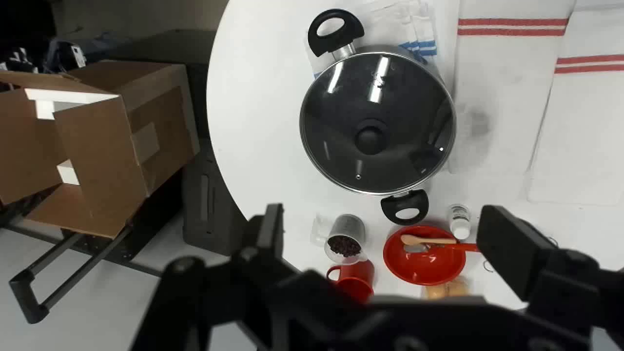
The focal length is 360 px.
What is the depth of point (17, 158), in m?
0.834
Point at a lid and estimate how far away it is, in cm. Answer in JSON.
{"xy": [375, 117], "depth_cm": 55.9}
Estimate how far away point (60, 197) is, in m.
0.903
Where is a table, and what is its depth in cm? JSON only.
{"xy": [258, 122], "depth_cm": 75.2}
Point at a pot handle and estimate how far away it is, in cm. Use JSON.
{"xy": [350, 31], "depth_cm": 50.3}
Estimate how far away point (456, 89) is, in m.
0.617
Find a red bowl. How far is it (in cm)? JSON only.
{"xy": [424, 265], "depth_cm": 80.9}
